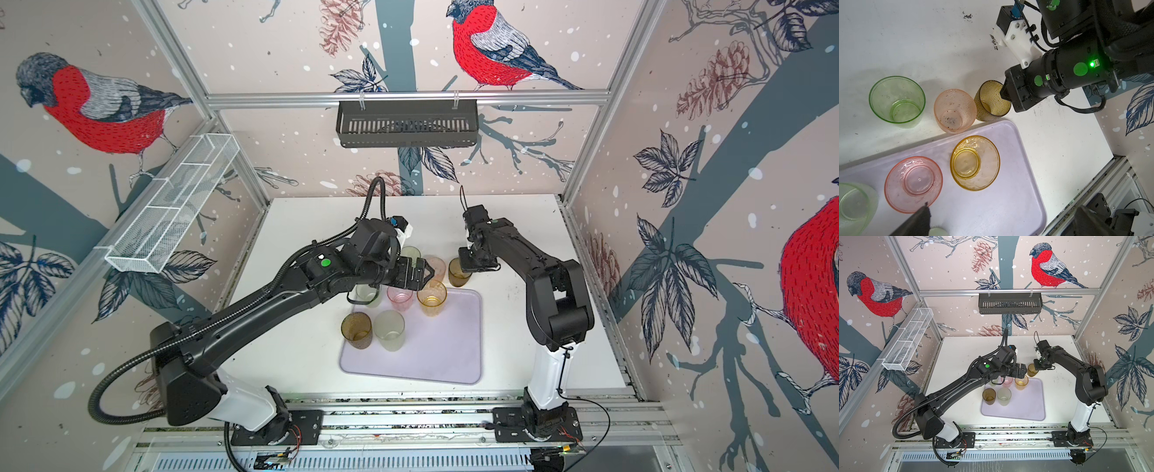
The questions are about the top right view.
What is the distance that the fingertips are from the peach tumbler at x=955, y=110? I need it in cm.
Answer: About 28.1cm
